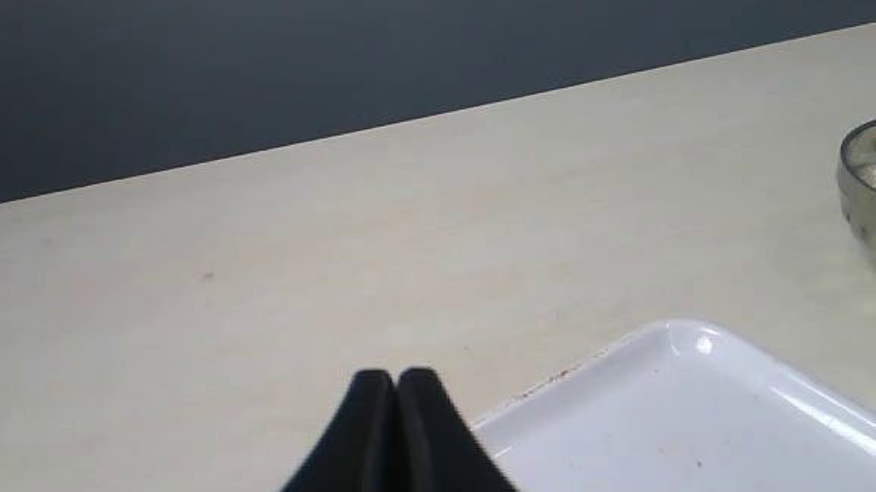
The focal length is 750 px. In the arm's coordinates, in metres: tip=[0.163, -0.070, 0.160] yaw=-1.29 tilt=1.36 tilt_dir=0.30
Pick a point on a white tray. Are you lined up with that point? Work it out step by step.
White tray: pixel (692, 474)
Spot straight below the gripper: below the image
Gap right in the image ≈ 0.116 m
Gap up in the image ≈ 0.136 m
Image right, in the arm's axes = (cos(yaw), sin(yaw)) = (cos(-1.29), sin(-1.29)) = (0.277, -0.961)
Image up, in the arm's axes = (-sin(yaw), cos(yaw)) = (0.961, 0.277)
Move = gap right × image right + gap up × image up = 0.116 × (0.277, -0.961) + 0.136 × (0.961, 0.277) = (0.163, -0.074) m
New position = tip + move = (0.163, -0.070) + (0.163, -0.074) = (0.326, -0.144) m
Distance to move = √(0.163² + (-0.074)²) = 0.179 m
Lined up (within 0.02 m)? 0.179 ≥ 0.02, so no
